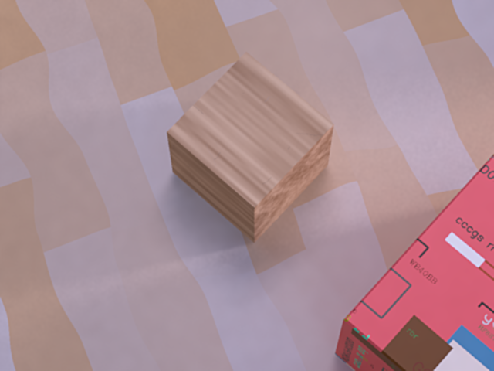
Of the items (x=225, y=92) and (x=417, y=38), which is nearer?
(x=225, y=92)

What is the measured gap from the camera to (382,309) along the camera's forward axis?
50.0cm

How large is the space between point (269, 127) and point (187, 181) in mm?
49

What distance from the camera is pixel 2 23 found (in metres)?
0.595

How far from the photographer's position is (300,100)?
0.537 meters

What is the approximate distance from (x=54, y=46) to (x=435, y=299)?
0.633 feet

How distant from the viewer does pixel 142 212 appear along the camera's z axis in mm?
568

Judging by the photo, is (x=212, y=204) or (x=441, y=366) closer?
(x=441, y=366)

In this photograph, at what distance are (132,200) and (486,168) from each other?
14.0 cm

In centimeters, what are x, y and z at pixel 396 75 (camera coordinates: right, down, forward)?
(6.0, -4.4, 58.7)

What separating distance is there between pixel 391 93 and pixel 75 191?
13.1cm

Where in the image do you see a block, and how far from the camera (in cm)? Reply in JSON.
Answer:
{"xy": [250, 146], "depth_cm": 53.1}

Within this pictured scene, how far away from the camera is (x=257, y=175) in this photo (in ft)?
1.731

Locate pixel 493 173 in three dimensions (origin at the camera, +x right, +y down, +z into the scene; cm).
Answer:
(8.7, -0.4, 51.6)

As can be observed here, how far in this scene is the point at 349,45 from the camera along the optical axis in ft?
1.941

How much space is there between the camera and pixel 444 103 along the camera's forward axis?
0.583 m

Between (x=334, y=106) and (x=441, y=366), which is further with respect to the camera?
(x=334, y=106)

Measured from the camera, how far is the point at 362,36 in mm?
593
